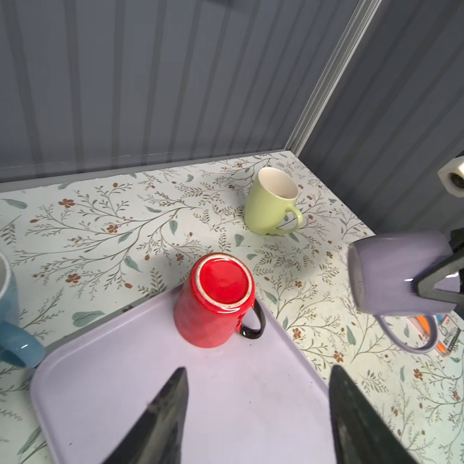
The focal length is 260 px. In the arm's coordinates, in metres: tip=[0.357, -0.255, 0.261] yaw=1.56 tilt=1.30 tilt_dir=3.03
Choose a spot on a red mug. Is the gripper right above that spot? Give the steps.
Red mug: pixel (215, 309)
Spot straight below the gripper: below the picture
Error right in the picture ≈ 0.012 m
Error up in the picture ≈ 0.121 m
Picture right, in the arm's axes = (cos(yaw), sin(yaw)) = (cos(1.56), sin(1.56)) = (0.011, 1.000)
Picture up, in the arm's axes = (-sin(yaw), cos(yaw)) = (-1.000, 0.011)
Move = error right × picture right + error up × picture up = 0.012 × (0.011, 1.000) + 0.121 × (-1.000, 0.011) = (-0.121, 0.013) m
Goal = tip + move = (0.357, -0.255) + (-0.121, 0.013) = (0.236, -0.242) m
Distance to move = √((-0.121)² + 0.013²) = 0.122 m
Lined up (within 0.02 m)? 0.122 ≥ 0.02, so no
